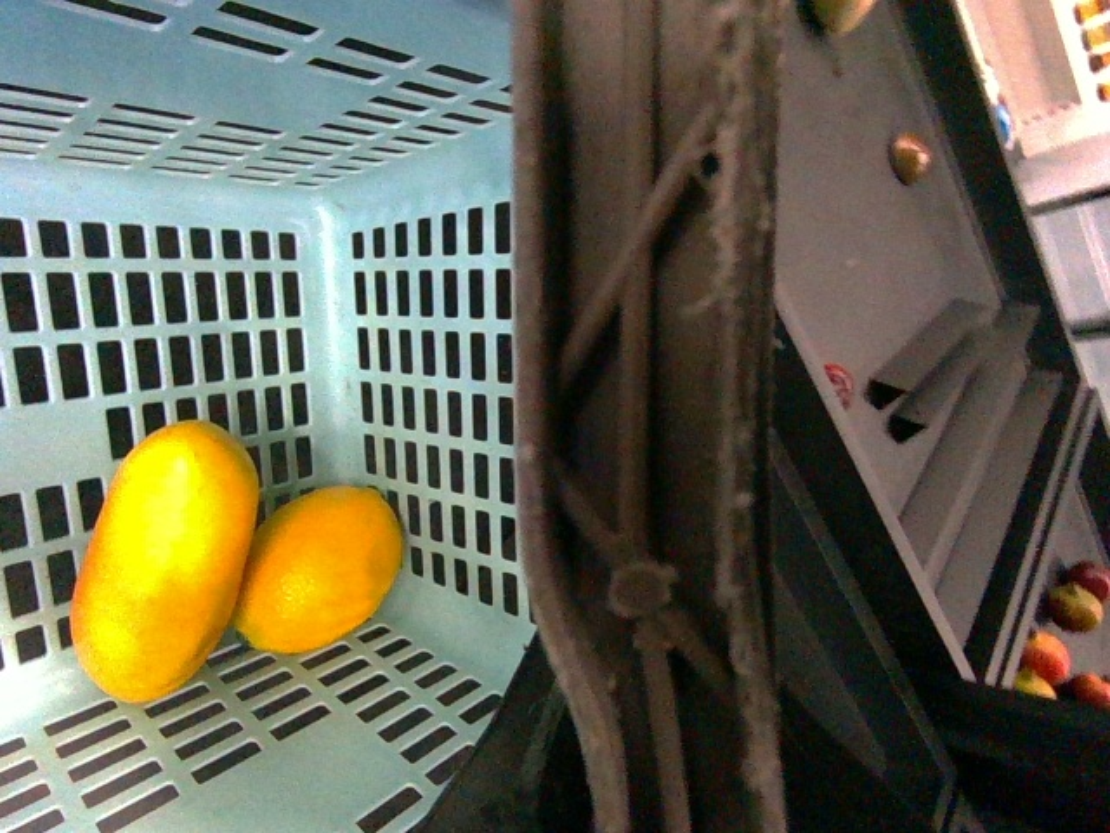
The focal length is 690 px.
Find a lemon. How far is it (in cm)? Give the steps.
Position in the image: (325, 554)
Edges: (301, 652), (344, 485)
Size in pixels = √((344 − 301)² + (652 − 485)²) = 172 px
Real size ≈ 7.5 cm
Depth = focal length × real size / size in pixels = 690 × 7.5 / 172 = 30.1 cm
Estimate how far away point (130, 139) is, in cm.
23.6
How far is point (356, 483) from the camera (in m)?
0.355
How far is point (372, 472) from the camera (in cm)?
35.0
